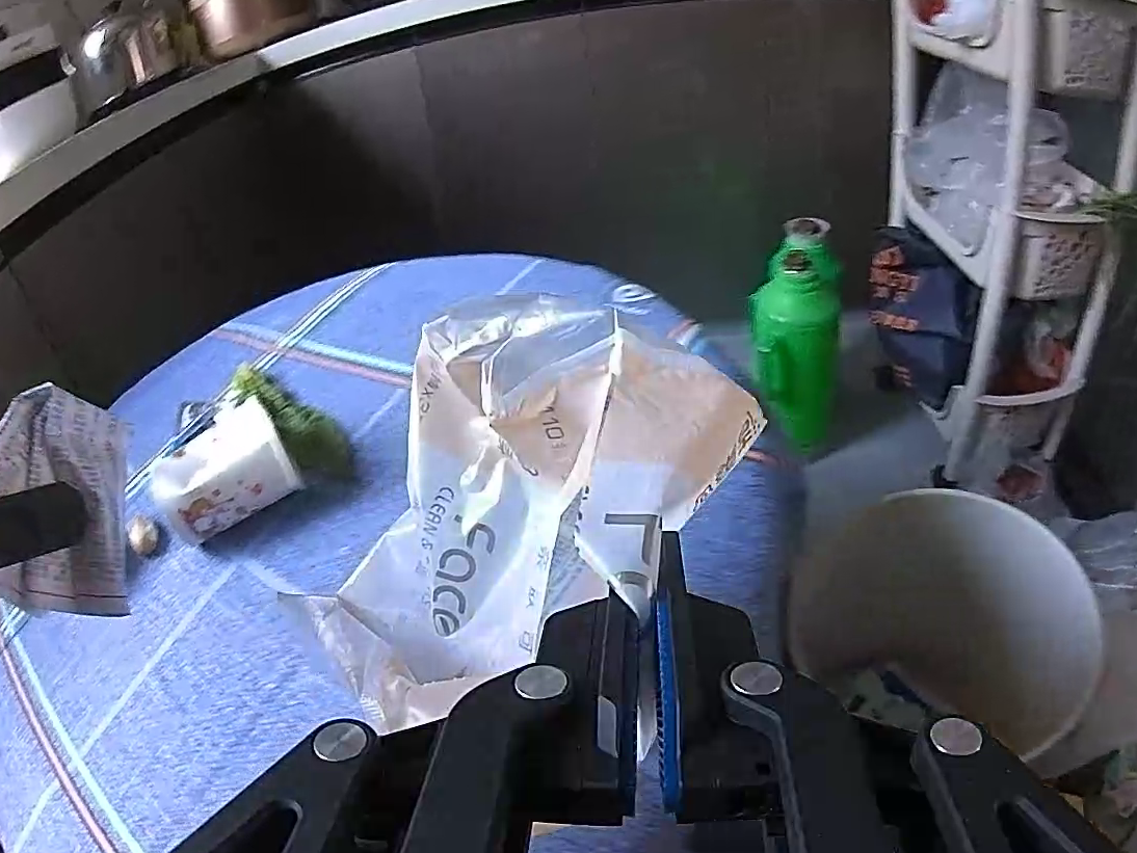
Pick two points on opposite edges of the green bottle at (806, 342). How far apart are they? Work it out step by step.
Actual size ≈ 13.1 cm
Endpoints: (754, 342), (838, 342)
Size in pixels = 838 − 754 = 84 px
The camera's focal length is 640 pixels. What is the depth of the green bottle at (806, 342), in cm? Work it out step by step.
Depth = focal length × actual size / size in pixels = 640 × 13.1 / 84 = 99.8 cm
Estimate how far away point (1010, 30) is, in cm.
54.0
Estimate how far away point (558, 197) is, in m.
1.163
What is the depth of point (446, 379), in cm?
16.0
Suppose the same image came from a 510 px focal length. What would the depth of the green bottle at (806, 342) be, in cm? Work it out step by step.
Depth = focal length × actual size / size in pixels = 510 × 13.1 / 84 = 79.5 cm
